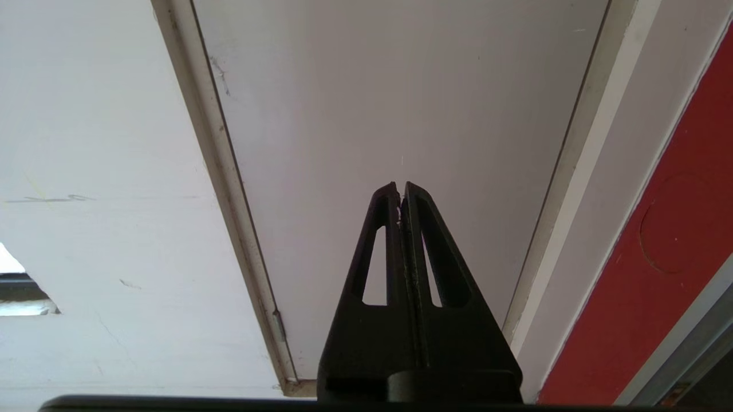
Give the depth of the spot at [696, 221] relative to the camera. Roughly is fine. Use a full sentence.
The spot at [696, 221] sits 48 cm from the camera.

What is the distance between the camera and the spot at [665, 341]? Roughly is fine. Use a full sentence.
The distance between the lens and the spot at [665, 341] is 54 cm.

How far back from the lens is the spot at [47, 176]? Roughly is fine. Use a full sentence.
Along the camera's viewing axis, the spot at [47, 176] is 59 cm out.

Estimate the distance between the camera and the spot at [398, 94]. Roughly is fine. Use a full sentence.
Measured from the camera, the spot at [398, 94] is 53 cm away.

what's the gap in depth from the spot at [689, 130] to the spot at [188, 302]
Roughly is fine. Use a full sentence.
The difference in camera distance, the spot at [188, 302] minus the spot at [689, 130], is 29 cm.

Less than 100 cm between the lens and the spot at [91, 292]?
yes

